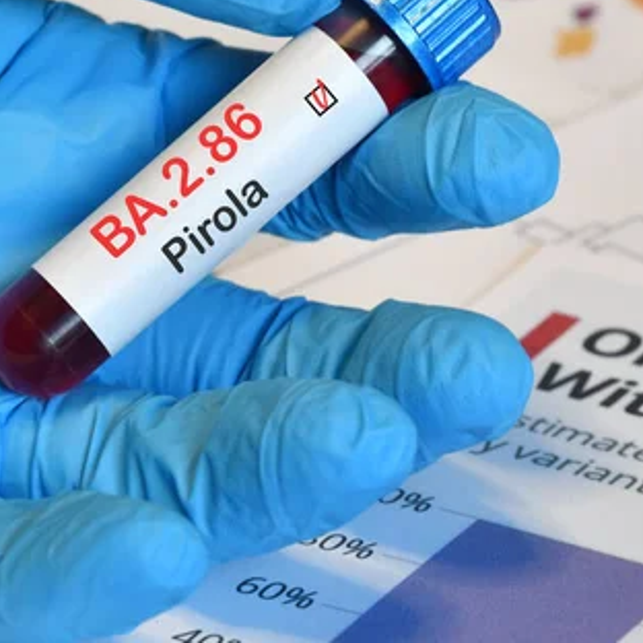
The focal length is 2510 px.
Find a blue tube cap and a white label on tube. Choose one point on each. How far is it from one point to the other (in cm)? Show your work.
Blue tube cap: pixel (429, 3), depth ≈ 30.1 cm
White label on tube: pixel (213, 186), depth ≈ 29.9 cm
Difference in the image plane ≈ 3.4 cm
Depth difference = 30.1 - 29.9 = 0.2 cm
Straight-line distance = √(difference in the image plane² + depth difference²) = √(3.4² + 0.2²) = 3.4 cm
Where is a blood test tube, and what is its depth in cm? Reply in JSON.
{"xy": [240, 165], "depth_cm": 29.9}
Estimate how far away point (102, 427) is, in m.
0.306
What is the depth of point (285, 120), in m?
0.299
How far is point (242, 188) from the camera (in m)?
0.300
